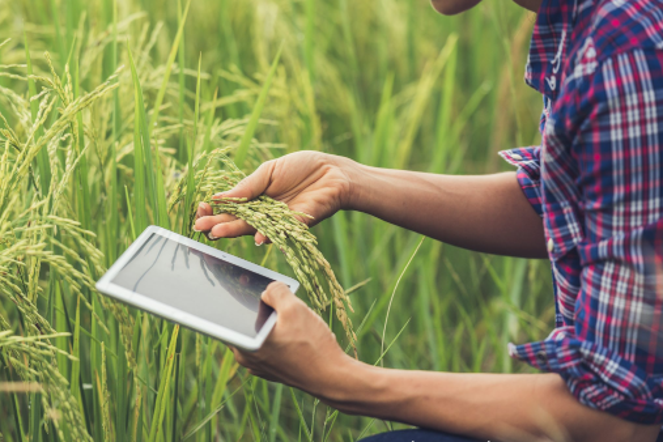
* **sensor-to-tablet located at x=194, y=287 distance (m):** 1.068
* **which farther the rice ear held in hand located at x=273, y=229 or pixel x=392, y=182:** pixel x=392, y=182
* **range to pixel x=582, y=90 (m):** 0.953
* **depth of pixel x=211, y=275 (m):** 1.098
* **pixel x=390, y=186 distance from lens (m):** 1.306
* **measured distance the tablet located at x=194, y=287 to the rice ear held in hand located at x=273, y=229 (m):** 0.114
